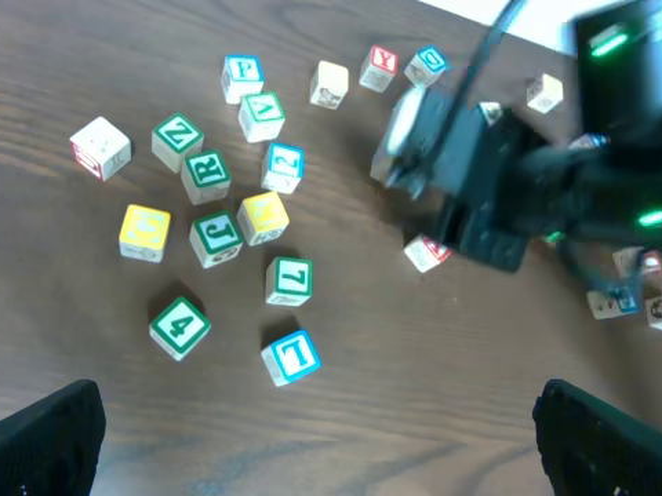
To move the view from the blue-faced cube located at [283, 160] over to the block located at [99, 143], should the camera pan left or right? left
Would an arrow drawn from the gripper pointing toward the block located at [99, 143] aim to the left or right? left
